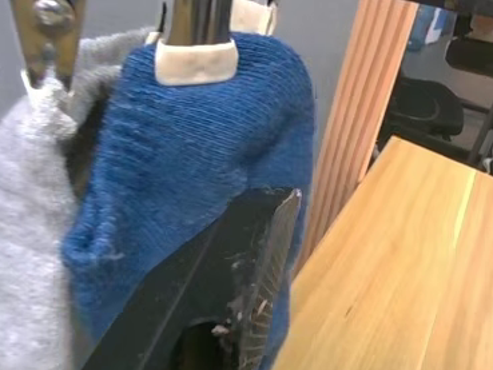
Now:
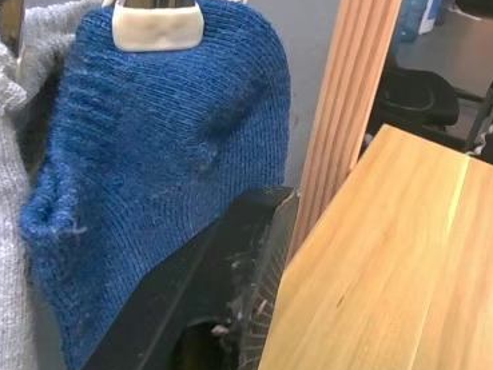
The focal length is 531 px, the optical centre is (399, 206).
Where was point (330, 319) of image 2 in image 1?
[339, 329]
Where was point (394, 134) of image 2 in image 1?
[402, 146]
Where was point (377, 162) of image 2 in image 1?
[385, 173]
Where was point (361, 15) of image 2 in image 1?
[375, 31]
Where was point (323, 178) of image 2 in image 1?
[333, 188]
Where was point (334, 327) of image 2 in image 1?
[342, 337]
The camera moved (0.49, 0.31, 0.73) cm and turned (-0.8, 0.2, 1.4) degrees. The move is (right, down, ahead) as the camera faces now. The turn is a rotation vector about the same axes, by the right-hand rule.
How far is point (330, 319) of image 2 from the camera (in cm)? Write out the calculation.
Same point in image 1: (339, 329)
Lens distortion: small
Without the rotation = (339, 329) rotated by (0.8, -0.2, -1.4) degrees = (340, 323)
Shift in x = 340 - 330 = 10 px
Pixels from centre = 340 - 399 = -59 px
Depth = (focal length * move right - pixels from centre * move ahead) / shift = (531 * 0.49 - (-59) * 0.73) / 10 = (260.19 - (-43.07)) / 10 = 303.26 / 10 = 30.3 cm
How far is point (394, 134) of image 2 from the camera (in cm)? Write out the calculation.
Same point in image 1: (402, 146)
Lens distortion: small
Without the rotation = (402, 146) rotated by (0.8, -0.2, -1.4) degrees = (399, 138)
Shift in x = 399 - 394 = 5 px, too small to triangulate
Estimated depth ~ 51.2 cm
